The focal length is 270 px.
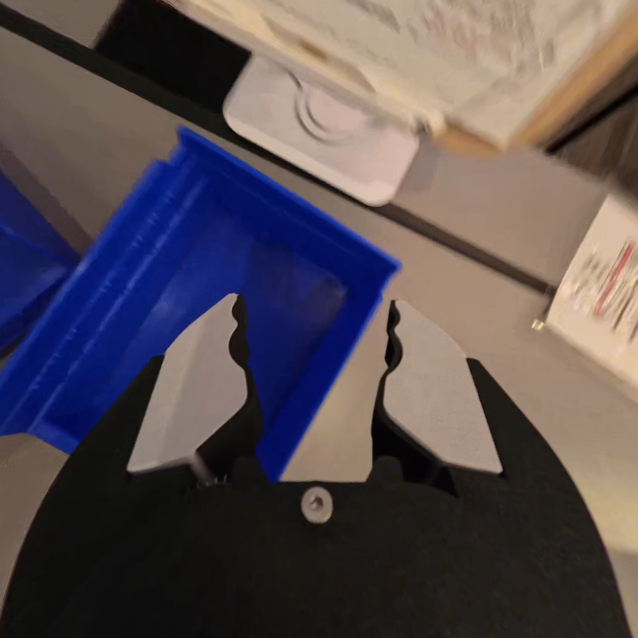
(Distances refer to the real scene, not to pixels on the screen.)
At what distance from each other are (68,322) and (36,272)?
136 mm

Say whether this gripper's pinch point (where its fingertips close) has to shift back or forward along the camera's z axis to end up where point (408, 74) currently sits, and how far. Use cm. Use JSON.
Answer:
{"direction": "forward", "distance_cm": 3.5}

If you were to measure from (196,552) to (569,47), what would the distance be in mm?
265

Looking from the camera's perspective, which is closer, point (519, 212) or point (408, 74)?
point (408, 74)

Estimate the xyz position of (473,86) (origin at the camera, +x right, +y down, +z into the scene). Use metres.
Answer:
(0.099, -0.149, 0.172)

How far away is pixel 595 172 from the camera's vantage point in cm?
117.5

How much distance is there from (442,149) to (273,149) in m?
0.214

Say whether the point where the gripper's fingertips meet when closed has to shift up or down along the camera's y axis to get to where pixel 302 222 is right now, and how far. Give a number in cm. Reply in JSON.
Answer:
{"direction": "up", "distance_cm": 7.7}

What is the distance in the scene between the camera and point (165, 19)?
0.319 meters

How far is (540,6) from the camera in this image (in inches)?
5.47

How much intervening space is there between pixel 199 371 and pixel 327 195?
29.9cm

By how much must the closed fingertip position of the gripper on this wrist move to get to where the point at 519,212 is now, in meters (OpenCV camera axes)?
(0.260, -0.128, 0.204)

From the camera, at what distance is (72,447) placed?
0.785 ft

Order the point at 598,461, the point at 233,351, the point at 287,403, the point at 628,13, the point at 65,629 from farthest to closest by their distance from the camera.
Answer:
1. the point at 598,461
2. the point at 287,403
3. the point at 628,13
4. the point at 233,351
5. the point at 65,629

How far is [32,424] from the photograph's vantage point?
231mm

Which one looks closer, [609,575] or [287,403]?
[609,575]

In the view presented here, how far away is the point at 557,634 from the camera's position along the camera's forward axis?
36 millimetres

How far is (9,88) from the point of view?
11.70 inches

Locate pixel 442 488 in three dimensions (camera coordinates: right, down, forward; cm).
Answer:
(2.8, 3.8, 6.1)

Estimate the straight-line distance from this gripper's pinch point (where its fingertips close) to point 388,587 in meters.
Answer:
0.115

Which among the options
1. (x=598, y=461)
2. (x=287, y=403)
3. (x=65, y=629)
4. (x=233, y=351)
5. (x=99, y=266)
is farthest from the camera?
(x=598, y=461)

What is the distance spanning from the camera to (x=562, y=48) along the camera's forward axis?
14.8 cm

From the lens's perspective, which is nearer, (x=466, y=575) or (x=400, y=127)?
(x=466, y=575)

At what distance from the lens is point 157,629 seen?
0.118 feet

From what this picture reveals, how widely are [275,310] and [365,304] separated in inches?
4.50

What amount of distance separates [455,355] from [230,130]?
363mm

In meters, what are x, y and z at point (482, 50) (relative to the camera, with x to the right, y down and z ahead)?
(0.097, -0.159, 0.158)
